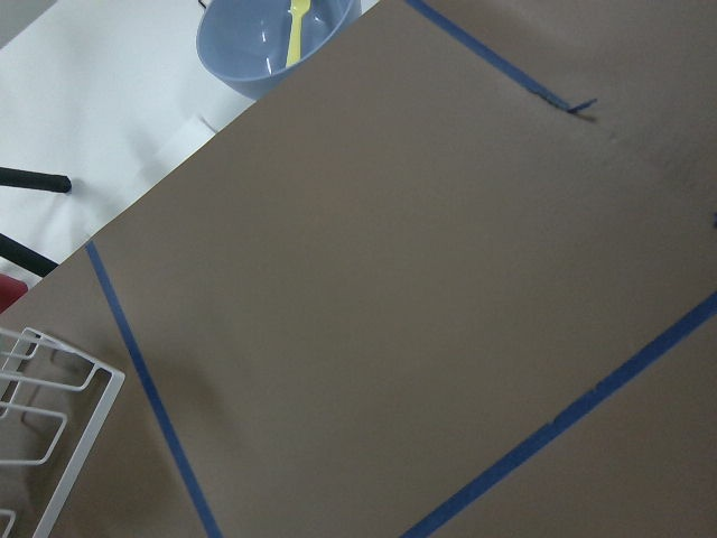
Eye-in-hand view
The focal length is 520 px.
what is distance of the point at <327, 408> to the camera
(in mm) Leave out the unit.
376
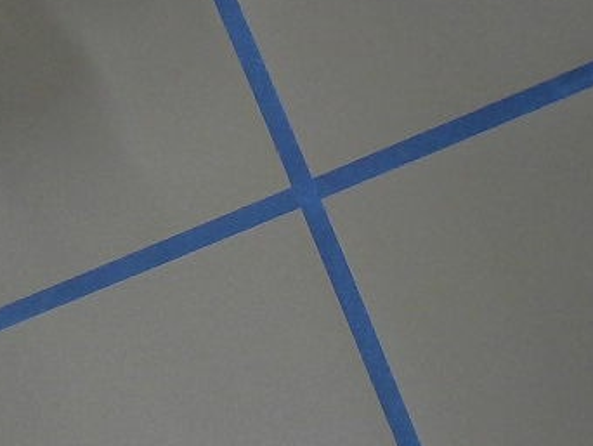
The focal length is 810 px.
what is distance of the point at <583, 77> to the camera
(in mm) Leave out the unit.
334
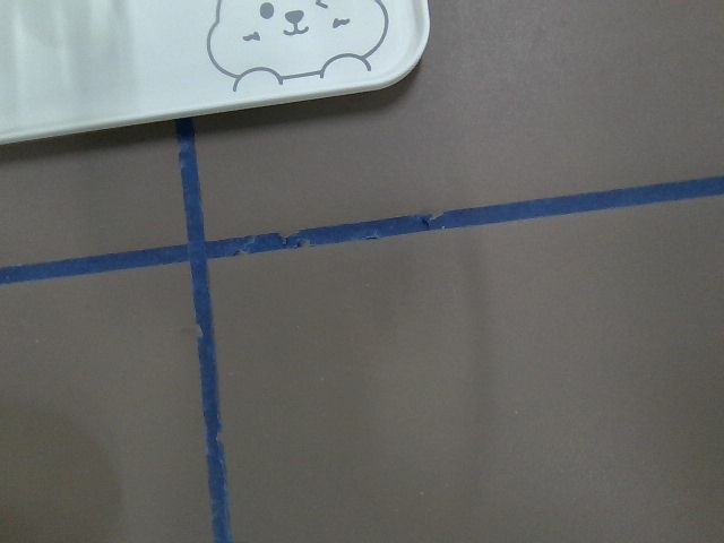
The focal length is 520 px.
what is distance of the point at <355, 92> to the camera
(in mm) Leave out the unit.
289
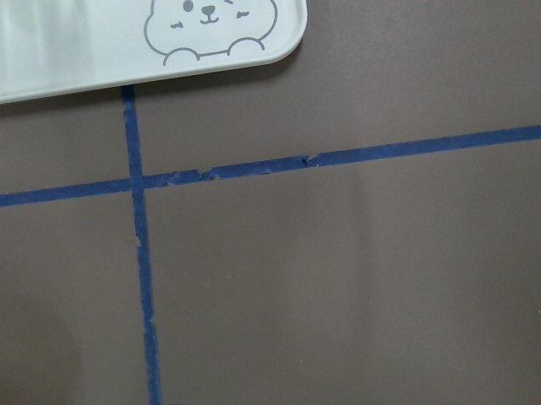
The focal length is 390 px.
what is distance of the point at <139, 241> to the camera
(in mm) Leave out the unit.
298
